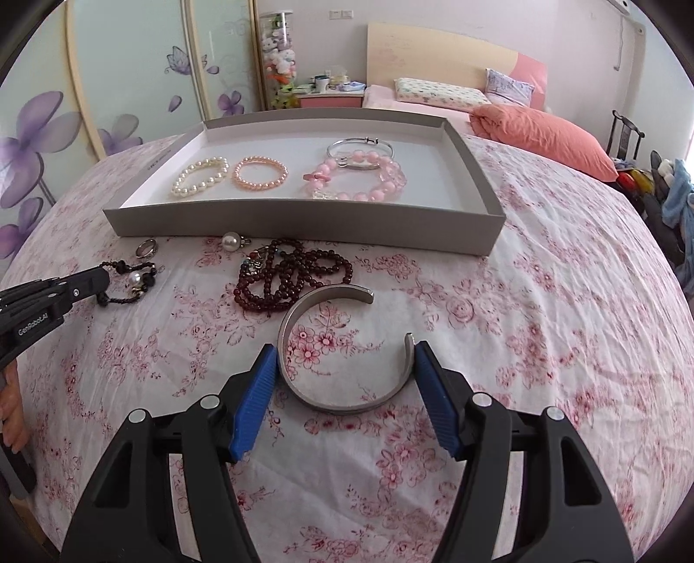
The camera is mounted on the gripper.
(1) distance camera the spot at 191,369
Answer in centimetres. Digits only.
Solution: 11.7
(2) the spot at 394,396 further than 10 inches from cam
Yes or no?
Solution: no
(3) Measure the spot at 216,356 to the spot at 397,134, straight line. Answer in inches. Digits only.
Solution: 11.5
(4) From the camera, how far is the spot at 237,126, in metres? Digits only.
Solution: 0.292
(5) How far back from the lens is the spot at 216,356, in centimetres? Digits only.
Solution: 12.2
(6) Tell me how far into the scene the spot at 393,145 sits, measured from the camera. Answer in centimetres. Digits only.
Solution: 26.5
